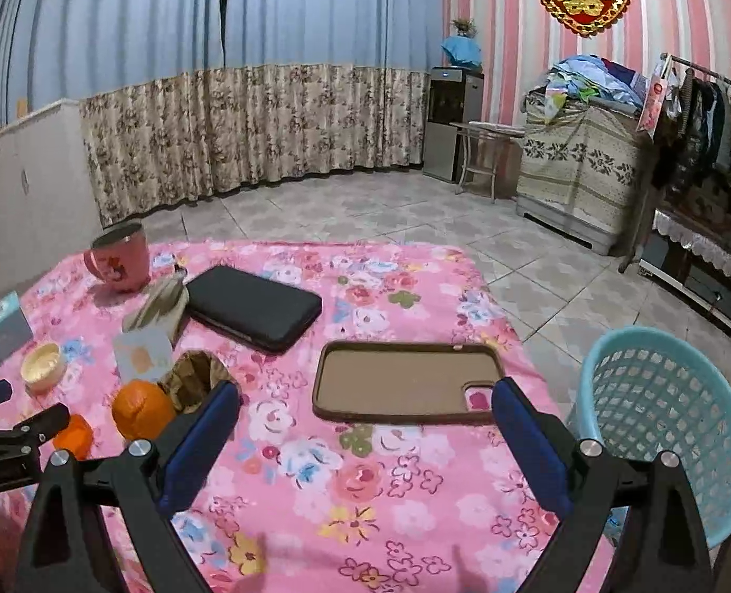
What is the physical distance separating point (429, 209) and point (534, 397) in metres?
1.858

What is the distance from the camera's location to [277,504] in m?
0.158

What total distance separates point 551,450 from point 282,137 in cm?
253.1

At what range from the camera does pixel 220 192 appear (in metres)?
2.107

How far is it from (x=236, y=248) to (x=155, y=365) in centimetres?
24.2

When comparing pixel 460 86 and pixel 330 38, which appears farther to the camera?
pixel 460 86

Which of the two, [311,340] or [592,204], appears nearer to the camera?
[311,340]

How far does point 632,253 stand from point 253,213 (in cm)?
236.2

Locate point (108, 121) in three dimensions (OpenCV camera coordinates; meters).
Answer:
(-1.649, -1.104, 1.357)

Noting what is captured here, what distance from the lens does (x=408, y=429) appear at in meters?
0.208

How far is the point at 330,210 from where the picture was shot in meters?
1.890

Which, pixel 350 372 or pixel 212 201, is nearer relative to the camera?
pixel 350 372

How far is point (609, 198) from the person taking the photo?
140.3cm

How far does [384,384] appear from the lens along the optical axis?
0.789ft

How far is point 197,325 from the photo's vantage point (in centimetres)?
28.9

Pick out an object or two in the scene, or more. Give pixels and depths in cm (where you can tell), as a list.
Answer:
- black case (253, 307): 29.6 cm
- orange lid (74, 434)
- brown crumpled wrapper (193, 375): 19.9 cm
- teal basket (664, 431)
- brown phone case (405, 381): 24.3 cm

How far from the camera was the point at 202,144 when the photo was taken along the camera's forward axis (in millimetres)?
1831

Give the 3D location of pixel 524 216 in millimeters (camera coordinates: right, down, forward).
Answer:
(1081, -538, 1984)
